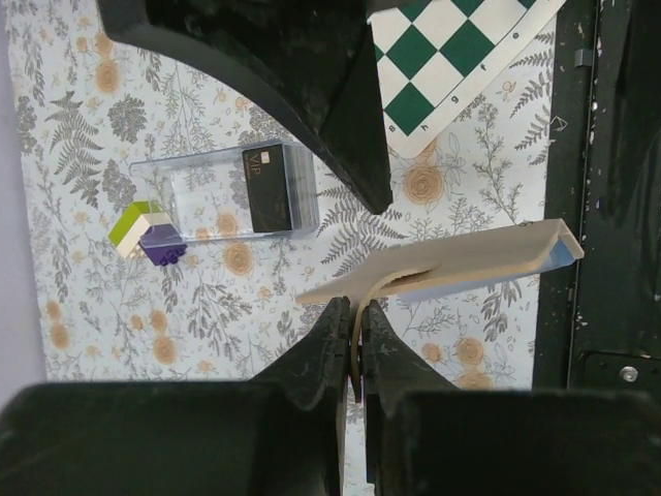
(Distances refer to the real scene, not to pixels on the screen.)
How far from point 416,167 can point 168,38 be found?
1.130ft

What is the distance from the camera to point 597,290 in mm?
382

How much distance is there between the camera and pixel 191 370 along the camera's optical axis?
595mm

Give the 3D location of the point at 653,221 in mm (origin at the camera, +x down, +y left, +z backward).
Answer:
(-23, -276, -357)

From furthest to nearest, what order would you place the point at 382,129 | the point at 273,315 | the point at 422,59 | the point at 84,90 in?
the point at 84,90, the point at 273,315, the point at 422,59, the point at 382,129

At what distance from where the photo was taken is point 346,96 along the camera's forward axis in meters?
0.161

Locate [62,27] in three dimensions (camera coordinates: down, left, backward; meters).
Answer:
(-0.285, 0.345, -0.597)

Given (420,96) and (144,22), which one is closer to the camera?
(144,22)

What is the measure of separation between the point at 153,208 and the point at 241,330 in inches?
7.42

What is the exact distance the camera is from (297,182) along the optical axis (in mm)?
450

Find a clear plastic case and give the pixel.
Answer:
[221,193]

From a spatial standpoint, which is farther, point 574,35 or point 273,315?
point 273,315

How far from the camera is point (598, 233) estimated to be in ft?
1.233

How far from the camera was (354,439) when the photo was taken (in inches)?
20.08

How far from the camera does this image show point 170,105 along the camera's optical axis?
545mm

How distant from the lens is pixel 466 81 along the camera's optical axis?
0.404 metres

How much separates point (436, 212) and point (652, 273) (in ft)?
0.643

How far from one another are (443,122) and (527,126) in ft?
0.249
